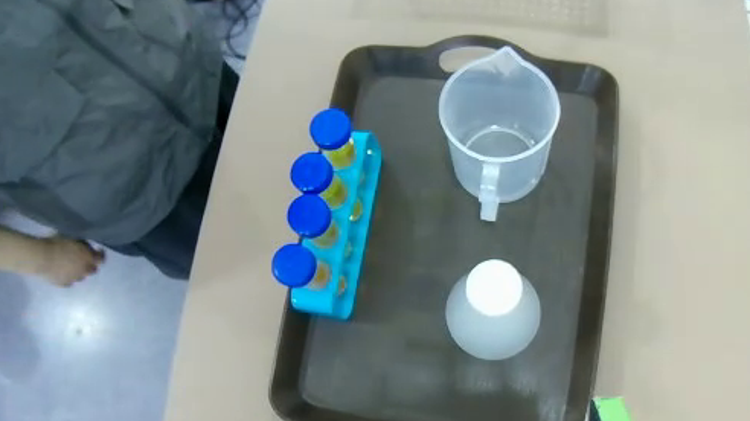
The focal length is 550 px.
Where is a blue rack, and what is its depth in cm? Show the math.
Pixel: (362, 176)
Edge pixels: (318, 313), (363, 131)
Size in pixels = √((363 - 318)² + (313 - 131)²) = 187 px
Physical size ≈ 17.2 cm
Distance = focal length × physical size / size in pixels = 550 × 17.2 / 187 = 50.6 cm
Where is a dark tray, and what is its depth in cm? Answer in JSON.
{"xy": [386, 369], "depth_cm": 50.9}
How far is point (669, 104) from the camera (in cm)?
51.0
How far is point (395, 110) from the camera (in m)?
0.562
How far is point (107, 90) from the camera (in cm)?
51.9
